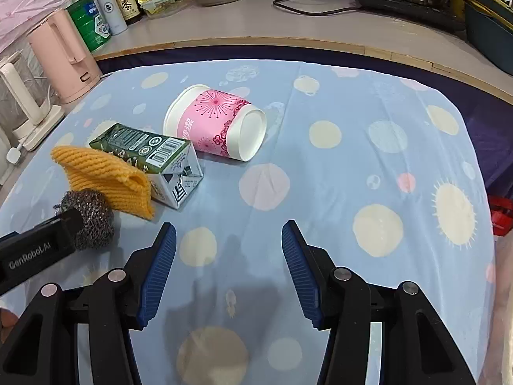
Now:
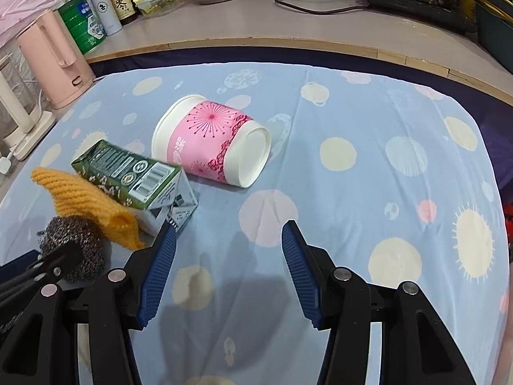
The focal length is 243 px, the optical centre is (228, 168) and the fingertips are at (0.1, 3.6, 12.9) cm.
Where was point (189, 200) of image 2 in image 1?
[196, 172]
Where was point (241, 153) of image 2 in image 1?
[241, 130]
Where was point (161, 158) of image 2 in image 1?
[172, 135]
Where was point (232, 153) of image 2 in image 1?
[233, 130]
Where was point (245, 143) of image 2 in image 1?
[244, 121]
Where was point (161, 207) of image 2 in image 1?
[173, 173]
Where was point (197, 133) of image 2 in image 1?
[203, 115]
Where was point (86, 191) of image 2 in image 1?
[107, 157]
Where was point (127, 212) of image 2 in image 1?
[143, 174]
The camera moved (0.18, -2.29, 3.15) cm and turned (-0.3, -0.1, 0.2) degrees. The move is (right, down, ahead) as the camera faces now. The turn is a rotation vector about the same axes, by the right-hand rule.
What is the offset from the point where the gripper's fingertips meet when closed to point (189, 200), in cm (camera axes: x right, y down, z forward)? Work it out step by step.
Match in image 1: (196, 172)
Lens distortion: small
Without the rotation = (196, 172) rotated by (0.3, 0.1, -0.2) degrees = (196, 171)
Disparity in y = 171 − 200 = -29 px
Pixels from centre = 171 − 168 = 3 px
Depth = (focal length × move down − pixels from centre × move ahead) ÷ disparity = (243 × (-2.29) − 3 × 3.15) ÷ (-29) = (-556.47 − 9.45) ÷ (-29) = -565.92 ÷ (-29) = 19.5 cm
Right of the camera = (x − centre x) × depth ÷ focal length = (189 − 228) × 19.5 ÷ 243 = -3.1 cm
Down from the camera = (y − centre y) × depth ÷ focal length = (200 − 168) × 19.5 ÷ 243 = 2.6 cm
Offset = (right, down, depth) − fingertips = (-3.1, 2.6, 19.5) − (0.1, 3.6, 12.9) = (-3.2, -1.0, 6.6) cm
Between the fingers? no
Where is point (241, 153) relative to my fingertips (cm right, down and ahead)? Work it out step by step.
Match in image 1: (241, 130)
Lens distortion: small
Without the rotation = (241, 130) rotated by (0.3, 0.1, -0.2) degrees = (241, 129)
Disparity in y = 129 − 153 = -24 px
Pixels from centre = 129 − 168 = -39 px
Depth = (focal length × move down − pixels from centre × move ahead) ÷ disparity = (243 × (-2.29) − (-39) × 3.15) ÷ (-24) = (-556.47 − (-122.85)) ÷ (-24) = -433.62 ÷ (-24) = 18.1 cm
Right of the camera = (x − centre x) × depth ÷ focal length = (241 − 228) × 18.1 ÷ 243 = 1.0 cm
Down from the camera = (y − centre y) × depth ÷ focal length = (153 − 168) × 18.1 ÷ 243 = -1.1 cm
Offset = (right, down, depth) − fingertips = (1.0, -1.1, 18.1) − (0.1, 3.6, 12.9) = (0.9, -4.7, 5.2) cm
Between the fingers? no
